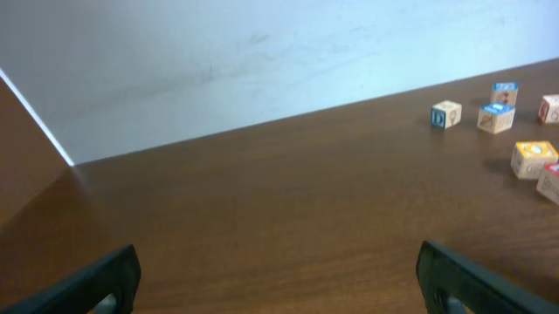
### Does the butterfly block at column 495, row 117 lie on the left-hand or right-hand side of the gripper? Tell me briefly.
From what I can see, right.

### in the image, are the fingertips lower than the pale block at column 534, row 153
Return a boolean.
True.

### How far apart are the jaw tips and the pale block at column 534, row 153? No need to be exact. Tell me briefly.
Looks like 35 cm.

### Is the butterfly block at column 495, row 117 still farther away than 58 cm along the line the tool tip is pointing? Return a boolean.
false

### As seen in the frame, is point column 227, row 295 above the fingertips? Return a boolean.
False.

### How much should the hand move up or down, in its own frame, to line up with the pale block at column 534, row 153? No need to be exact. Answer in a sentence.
Move the gripper 6 cm down.

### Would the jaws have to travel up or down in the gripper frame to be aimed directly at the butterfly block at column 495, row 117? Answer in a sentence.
Move down.

